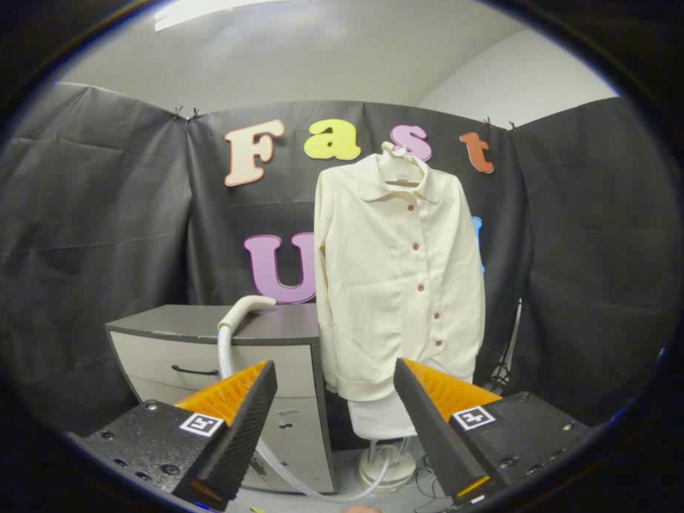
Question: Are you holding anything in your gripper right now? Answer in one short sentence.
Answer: No, your gripper is open with nothing between its jaws.

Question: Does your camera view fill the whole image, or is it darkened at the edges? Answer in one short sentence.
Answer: The view is darkened around the edges and corners, with a rounded fisheye look.

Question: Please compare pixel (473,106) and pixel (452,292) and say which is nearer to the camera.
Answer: Pixel (452,292).

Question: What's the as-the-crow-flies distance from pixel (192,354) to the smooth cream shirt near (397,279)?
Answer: Approx. 457 mm.

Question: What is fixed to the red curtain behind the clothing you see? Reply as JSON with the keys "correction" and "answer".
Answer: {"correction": "The curtain is black, not red.", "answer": "Large colourful letters"}

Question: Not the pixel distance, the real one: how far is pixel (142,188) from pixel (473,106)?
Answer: Approx. 1821 mm.

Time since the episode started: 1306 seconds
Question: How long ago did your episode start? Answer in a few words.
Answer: 1306 seconds ago

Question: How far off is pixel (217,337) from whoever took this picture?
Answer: Approx. 383 mm.

